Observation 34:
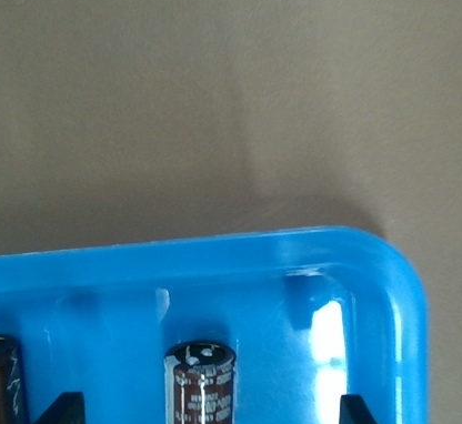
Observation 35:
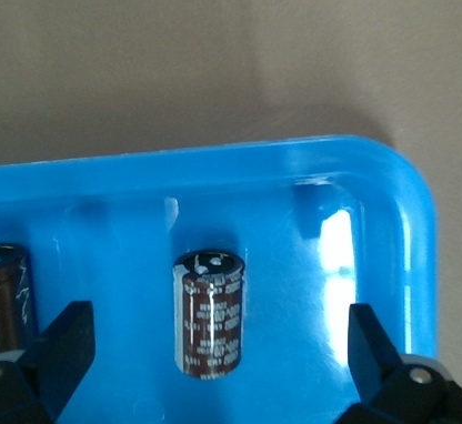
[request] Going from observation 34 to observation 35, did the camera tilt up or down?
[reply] down
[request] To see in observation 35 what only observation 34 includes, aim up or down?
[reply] up
